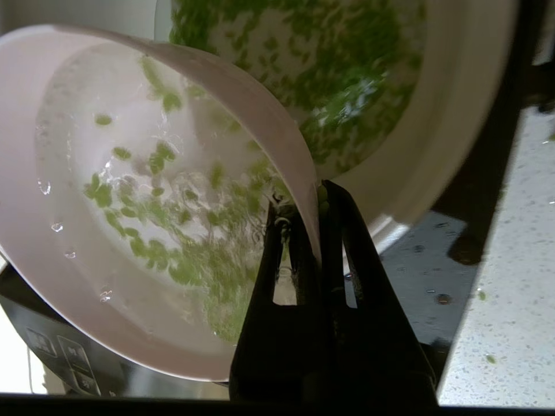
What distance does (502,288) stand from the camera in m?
0.31

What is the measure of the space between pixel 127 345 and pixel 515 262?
0.29m

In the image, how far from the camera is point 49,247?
0.17 meters

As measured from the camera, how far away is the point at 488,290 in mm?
315

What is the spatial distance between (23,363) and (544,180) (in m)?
0.73

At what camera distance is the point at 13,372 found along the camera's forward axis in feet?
1.97

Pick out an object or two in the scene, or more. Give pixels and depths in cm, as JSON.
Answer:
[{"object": "bowl", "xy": [79, 174], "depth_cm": 16.9}]

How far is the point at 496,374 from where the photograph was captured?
0.33 m

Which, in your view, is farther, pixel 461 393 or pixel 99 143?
pixel 461 393

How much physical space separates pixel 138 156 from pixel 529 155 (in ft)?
0.88

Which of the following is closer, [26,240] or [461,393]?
[26,240]

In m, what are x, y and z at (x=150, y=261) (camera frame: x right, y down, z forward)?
(-0.062, 0.026, 0.181)

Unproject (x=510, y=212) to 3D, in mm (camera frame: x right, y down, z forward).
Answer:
(182, 3, 287)

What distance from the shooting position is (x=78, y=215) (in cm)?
17.6

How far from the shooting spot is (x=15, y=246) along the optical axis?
0.16 m

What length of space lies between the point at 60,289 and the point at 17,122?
75 millimetres

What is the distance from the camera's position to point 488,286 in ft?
1.03

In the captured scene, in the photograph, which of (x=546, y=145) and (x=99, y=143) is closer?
(x=99, y=143)
